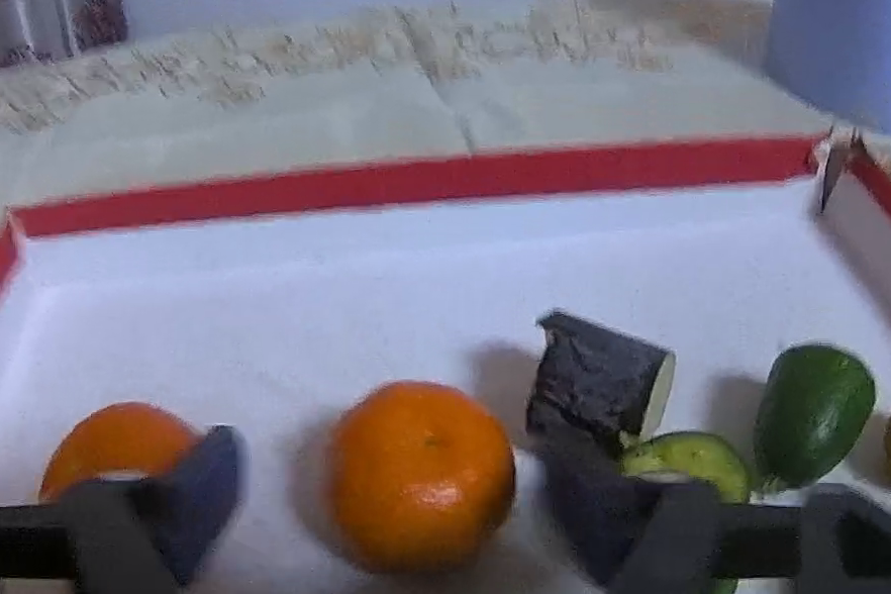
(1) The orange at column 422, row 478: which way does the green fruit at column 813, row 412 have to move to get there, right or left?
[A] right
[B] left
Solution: B
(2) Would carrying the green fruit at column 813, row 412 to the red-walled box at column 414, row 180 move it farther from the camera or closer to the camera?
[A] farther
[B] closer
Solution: A
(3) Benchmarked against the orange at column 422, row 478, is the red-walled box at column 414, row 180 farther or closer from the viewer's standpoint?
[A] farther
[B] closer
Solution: A
